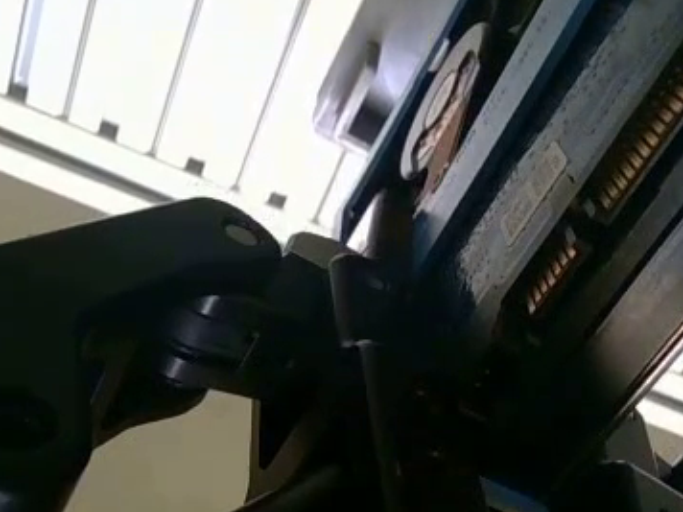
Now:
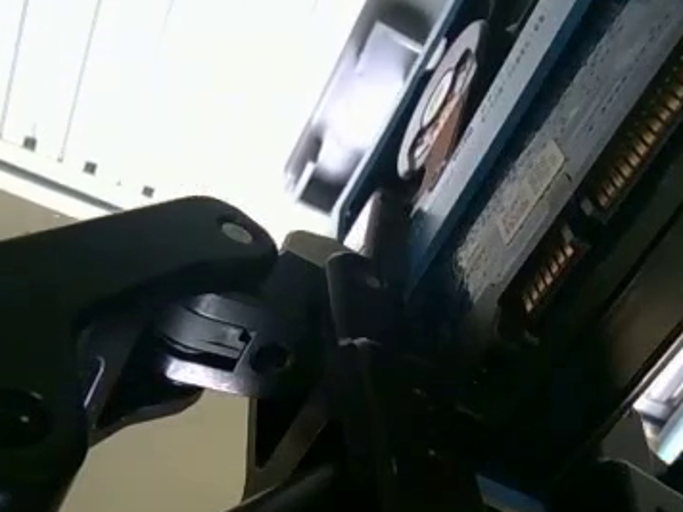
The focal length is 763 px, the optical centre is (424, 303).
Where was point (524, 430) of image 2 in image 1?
moved
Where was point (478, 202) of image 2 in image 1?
moved
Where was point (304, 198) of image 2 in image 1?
[341, 130]
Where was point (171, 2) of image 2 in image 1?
out of view
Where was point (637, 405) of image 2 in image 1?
out of view
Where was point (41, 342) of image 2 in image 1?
on the gripper
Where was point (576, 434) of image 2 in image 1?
on the gripper
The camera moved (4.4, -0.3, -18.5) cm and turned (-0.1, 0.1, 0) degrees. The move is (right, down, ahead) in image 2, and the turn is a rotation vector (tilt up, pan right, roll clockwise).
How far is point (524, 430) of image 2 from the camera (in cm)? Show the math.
Same point in image 1: it moved, so can't triangulate
Estimated depth ≈ 11.1 cm
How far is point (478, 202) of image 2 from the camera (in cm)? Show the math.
Same point in image 1: it moved, so can't triangulate
Estimated depth ≈ 12.8 cm
